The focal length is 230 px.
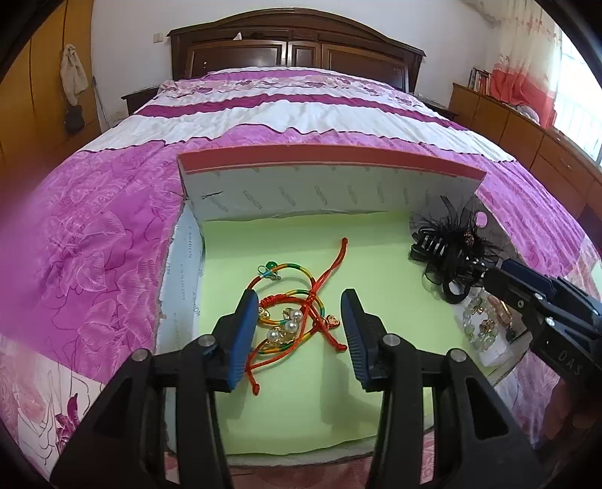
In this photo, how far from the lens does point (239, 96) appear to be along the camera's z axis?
715 mm

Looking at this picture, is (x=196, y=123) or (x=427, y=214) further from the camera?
(x=196, y=123)

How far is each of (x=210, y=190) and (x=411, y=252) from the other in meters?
0.174

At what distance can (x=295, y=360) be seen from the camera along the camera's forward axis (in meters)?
0.128

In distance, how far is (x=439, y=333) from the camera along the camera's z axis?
14.1 cm

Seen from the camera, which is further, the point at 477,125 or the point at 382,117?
the point at 477,125

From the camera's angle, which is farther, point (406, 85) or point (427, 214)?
point (406, 85)

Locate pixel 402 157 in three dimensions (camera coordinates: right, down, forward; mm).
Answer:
(79, -62, 154)

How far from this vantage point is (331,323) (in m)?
0.144

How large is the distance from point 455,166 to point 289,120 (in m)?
0.362

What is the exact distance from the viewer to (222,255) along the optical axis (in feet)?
0.591

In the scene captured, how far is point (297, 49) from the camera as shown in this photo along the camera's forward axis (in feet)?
4.105

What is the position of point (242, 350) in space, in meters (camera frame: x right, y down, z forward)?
(-0.022, 0.043, 0.082)

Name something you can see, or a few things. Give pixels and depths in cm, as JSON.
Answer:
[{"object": "light green floor", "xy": [294, 410], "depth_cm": 10.6}]

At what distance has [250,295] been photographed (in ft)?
0.369

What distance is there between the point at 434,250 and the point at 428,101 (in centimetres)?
205.8

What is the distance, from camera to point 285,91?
765 mm

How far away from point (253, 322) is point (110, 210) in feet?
0.670
